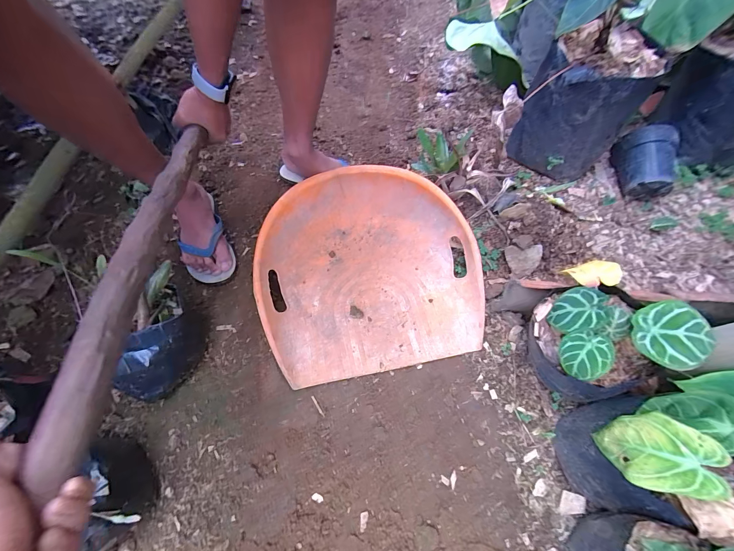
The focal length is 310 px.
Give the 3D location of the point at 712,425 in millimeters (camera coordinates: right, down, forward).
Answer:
(387, 169, 348)

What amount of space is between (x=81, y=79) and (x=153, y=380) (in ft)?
1.429

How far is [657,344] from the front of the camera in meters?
0.385

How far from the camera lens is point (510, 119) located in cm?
68.4

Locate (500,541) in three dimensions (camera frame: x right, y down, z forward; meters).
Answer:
(0.206, 0.409, 0.477)

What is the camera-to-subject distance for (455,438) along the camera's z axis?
54.3 cm

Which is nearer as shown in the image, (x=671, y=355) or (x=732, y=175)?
(x=671, y=355)

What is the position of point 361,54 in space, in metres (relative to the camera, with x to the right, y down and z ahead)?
(-0.019, -0.802, 1.125)

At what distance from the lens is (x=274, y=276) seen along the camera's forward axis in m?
0.632

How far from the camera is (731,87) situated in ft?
2.043

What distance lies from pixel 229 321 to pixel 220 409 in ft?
0.539

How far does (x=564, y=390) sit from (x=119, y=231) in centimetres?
98.3

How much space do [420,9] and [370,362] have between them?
4.416ft

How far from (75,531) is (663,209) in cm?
105.7

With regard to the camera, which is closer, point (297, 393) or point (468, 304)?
point (297, 393)

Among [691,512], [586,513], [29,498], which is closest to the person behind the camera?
[29,498]

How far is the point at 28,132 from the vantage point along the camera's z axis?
847 millimetres

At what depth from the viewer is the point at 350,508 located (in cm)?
49.7

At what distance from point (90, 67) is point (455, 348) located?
71.4 centimetres

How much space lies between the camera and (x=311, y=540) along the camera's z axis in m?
0.473

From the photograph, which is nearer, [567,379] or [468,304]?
[567,379]

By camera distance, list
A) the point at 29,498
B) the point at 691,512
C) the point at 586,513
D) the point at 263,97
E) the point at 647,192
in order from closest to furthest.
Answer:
the point at 29,498, the point at 691,512, the point at 586,513, the point at 647,192, the point at 263,97

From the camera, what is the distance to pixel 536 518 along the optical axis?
1.582 ft
